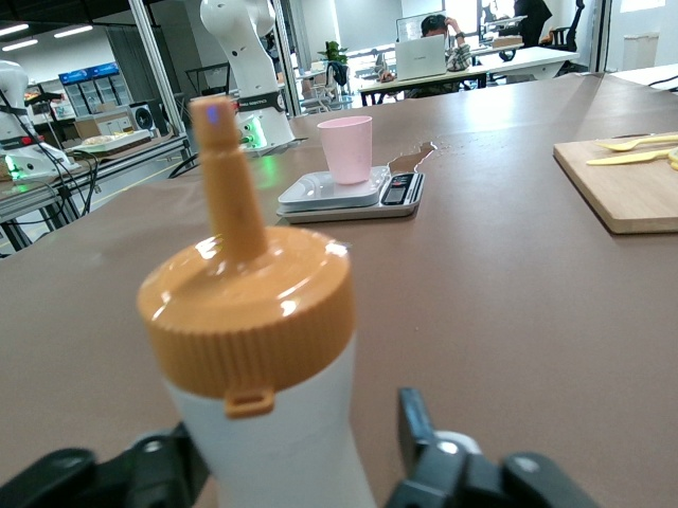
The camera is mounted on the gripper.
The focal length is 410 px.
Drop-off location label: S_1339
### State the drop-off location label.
S_1339

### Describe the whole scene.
A squeeze bottle with an orange top stands between a gripper's black fingers in front of a large brown table, which holds a pink cup on a digital scale and a wooden board with yellow utensils. Behind it are white robot arms and a bright office area. A person sits at a desk near an open laptop in the background.

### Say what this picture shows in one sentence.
A white squeeze bottle with an orange nozzle cap is close to the camera between black gripper fingers, over a brown table with a pink cup on a scale and a wooden board.

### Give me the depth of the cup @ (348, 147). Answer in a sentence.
Along the camera's viewing axis, the cup @ (348, 147) is 554 mm out.

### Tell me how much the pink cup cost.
Can't tell from the photo.

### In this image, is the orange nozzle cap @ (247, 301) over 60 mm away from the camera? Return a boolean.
True

